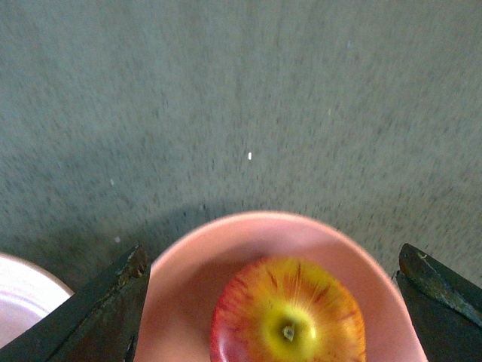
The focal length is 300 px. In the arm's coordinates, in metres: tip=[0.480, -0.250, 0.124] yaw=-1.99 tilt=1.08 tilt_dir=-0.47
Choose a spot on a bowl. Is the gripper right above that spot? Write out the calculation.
Bowl: pixel (189, 271)
Spot straight below the gripper: (251, 276)
Gap right in the image ≈ -0.028 m
Gap up in the image ≈ 0.008 m
Image right, in the arm's axes = (cos(yaw), sin(yaw)) = (cos(-1.99), sin(-1.99)) = (-0.407, -0.913)
Image up, in the arm's axes = (-sin(yaw), cos(yaw)) = (0.913, -0.407)
Move = gap right × image right + gap up × image up = -0.028 × (-0.407, -0.913) + 0.008 × (0.913, -0.407) = (0.019, 0.022) m
Goal = tip + move = (0.480, -0.250) + (0.019, 0.022) = (0.499, -0.228) m
Distance to move = √(0.019² + 0.022²) = 0.029 m
Lined up (within 0.02 m)? 0.029 ≥ 0.02, so no
